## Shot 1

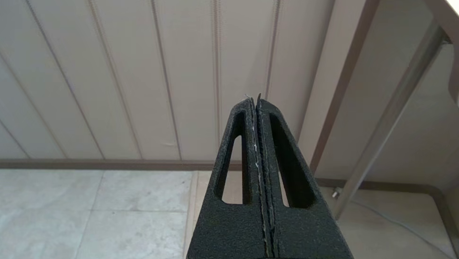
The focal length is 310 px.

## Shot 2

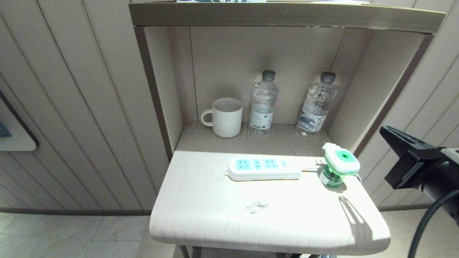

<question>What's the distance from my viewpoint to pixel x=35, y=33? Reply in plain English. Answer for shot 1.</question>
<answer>From where the picture was taken, pixel x=35, y=33 is about 608mm away.</answer>
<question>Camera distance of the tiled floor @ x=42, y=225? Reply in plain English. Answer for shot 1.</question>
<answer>The z-distance from the camera to the tiled floor @ x=42, y=225 is 834mm.</answer>
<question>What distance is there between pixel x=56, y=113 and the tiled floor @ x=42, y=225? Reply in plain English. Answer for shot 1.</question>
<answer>In the real scene, pixel x=56, y=113 and the tiled floor @ x=42, y=225 are separated by 312mm, point to point.</answer>
